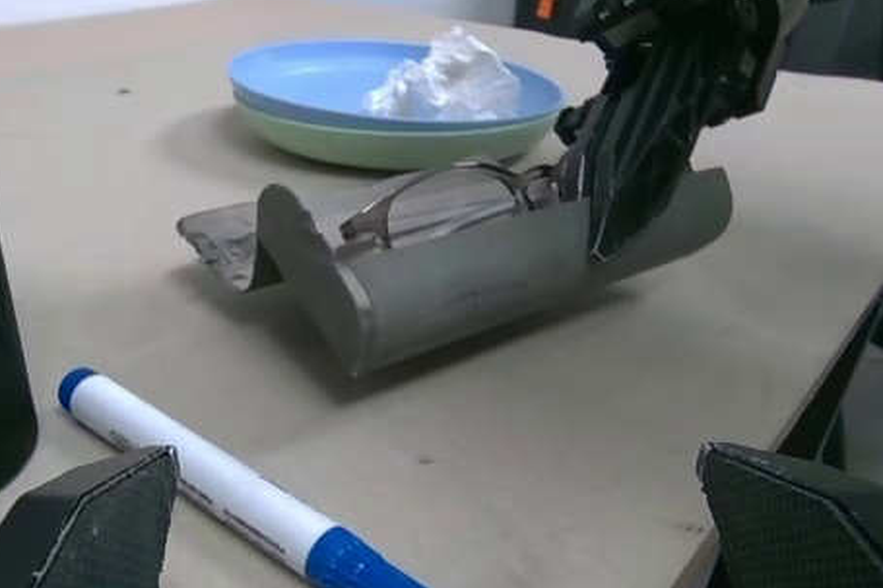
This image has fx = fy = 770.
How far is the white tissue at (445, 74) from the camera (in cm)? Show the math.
Real span ≈ 6.5 cm
Edges: (389, 74), (513, 74)
Span in the image = 513 - 389 = 124 px
Distance = focal length * real span / span in the image = 770 * 6.5 / 124 = 40.4 cm
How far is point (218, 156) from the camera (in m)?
0.392
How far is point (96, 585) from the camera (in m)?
0.075
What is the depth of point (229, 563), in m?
0.163
